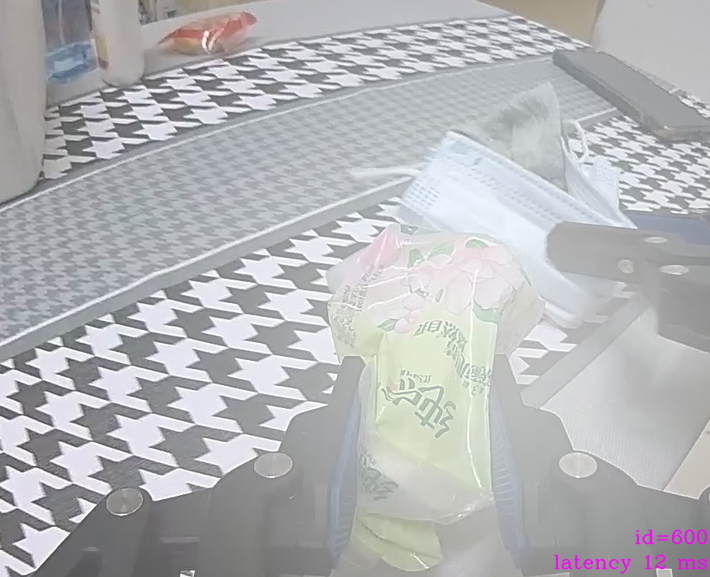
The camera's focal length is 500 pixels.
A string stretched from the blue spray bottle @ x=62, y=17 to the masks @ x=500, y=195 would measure 15.1 in.
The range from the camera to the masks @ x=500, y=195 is 7.3 in.
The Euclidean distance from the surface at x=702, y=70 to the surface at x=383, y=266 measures 45.6 in.
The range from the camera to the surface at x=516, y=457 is 3.2 in.
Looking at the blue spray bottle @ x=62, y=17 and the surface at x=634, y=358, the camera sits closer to the surface at x=634, y=358.
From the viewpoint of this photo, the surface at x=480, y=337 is 4.4 in away.
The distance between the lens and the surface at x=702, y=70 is 33.5 in.
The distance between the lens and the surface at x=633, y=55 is 38.5 in.
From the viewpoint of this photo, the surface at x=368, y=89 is 13.3 in away.
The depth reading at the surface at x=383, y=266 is 5.1 in.
